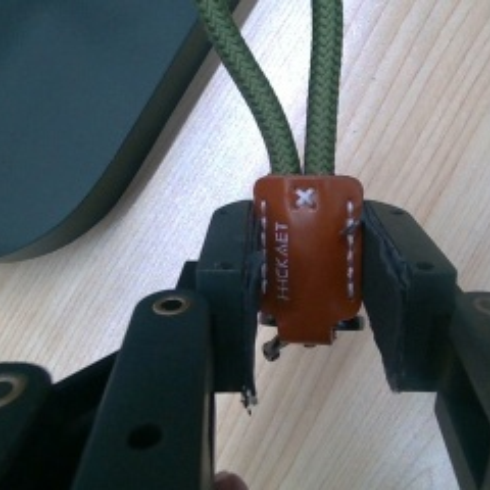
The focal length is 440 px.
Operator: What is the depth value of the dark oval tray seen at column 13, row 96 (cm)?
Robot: 21.3 cm or so.
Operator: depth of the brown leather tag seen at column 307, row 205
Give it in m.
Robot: Maybe 0.095 m.
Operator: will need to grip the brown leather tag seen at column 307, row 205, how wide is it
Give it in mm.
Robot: Something like 21 mm.
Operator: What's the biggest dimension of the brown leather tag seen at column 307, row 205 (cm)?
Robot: Maybe 3.7 cm.
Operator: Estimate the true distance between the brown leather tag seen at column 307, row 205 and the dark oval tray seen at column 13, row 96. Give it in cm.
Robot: Roughly 19.0 cm.
